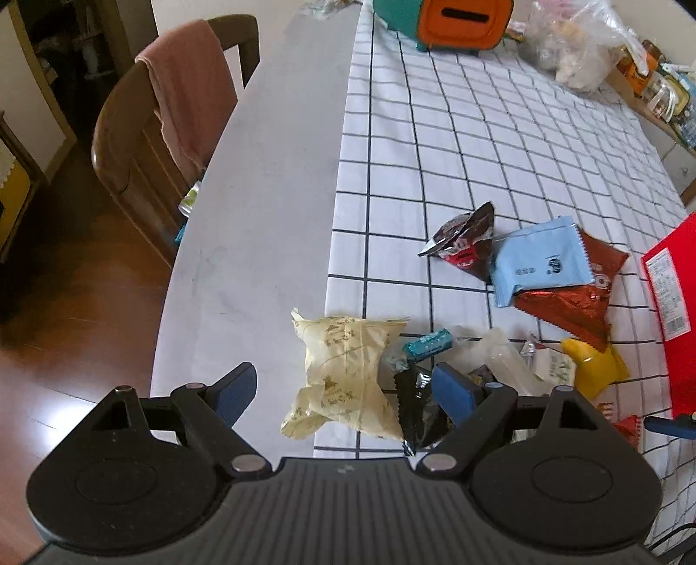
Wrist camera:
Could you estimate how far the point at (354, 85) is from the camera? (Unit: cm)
33.3 centimetres
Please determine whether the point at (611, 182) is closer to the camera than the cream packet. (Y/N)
N
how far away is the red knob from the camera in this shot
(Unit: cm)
No red knob in view
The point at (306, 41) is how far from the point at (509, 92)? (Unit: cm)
31.8 centimetres
